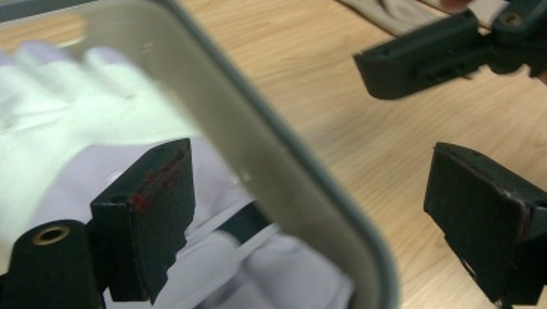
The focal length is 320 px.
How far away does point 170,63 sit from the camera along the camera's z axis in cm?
26.2

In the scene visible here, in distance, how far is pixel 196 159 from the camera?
0.599ft

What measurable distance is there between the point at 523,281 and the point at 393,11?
40.0cm

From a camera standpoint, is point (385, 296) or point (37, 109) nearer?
point (385, 296)

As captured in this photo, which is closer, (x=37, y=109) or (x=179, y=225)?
(x=179, y=225)

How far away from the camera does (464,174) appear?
8.1cm

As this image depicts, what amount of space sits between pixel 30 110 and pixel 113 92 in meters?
0.041

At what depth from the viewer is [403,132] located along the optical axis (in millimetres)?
309

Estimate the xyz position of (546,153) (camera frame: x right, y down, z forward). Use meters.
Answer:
(0.284, -0.001, 0.326)

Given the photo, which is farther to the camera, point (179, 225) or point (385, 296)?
point (385, 296)

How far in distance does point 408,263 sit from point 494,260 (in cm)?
18.3

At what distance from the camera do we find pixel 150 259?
7.2 cm

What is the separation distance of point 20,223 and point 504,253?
171 mm

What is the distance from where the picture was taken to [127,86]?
19.4 cm

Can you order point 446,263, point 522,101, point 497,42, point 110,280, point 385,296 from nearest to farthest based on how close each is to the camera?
1. point 110,280
2. point 497,42
3. point 385,296
4. point 446,263
5. point 522,101

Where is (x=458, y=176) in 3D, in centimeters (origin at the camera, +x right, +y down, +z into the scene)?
(4.9, 0.6, 8.3)

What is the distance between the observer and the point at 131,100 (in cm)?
18.7

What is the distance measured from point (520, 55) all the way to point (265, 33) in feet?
0.960

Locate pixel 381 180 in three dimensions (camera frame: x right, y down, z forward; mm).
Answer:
(93, 22, 275)

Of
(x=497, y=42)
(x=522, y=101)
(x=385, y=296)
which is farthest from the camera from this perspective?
(x=522, y=101)

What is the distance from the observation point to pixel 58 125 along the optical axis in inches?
6.30

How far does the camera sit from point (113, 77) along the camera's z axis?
0.646ft

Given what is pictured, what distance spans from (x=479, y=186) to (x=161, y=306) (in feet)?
0.388
